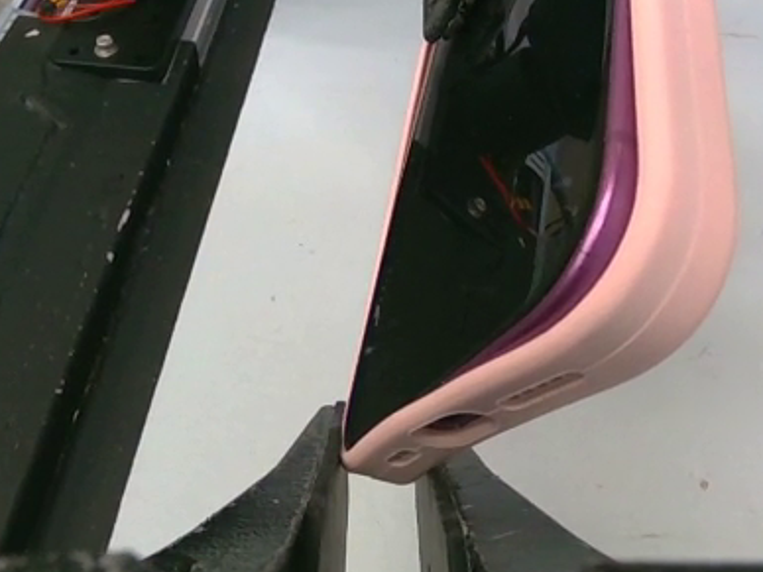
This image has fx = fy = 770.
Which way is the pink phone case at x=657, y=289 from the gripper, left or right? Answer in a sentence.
I'd say right.
